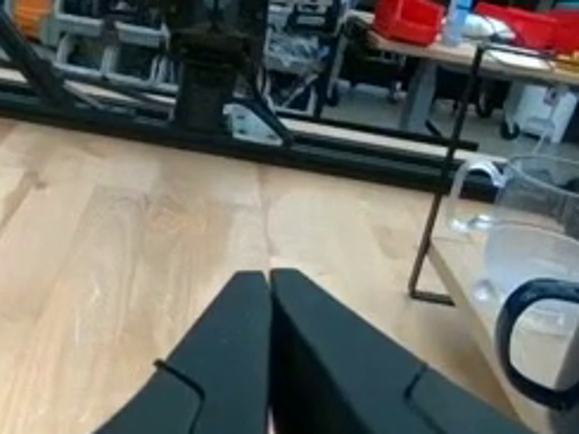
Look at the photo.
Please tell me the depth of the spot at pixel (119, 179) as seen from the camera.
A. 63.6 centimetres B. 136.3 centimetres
A

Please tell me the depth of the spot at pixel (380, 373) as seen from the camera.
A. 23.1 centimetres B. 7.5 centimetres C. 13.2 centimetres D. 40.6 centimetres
B

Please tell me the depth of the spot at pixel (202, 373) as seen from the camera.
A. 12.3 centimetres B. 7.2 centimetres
B

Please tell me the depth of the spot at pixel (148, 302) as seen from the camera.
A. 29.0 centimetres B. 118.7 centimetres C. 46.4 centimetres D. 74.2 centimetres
C

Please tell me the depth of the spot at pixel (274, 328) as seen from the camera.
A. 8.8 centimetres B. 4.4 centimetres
A

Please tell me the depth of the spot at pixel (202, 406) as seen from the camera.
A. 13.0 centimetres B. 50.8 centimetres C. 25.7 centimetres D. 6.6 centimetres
D

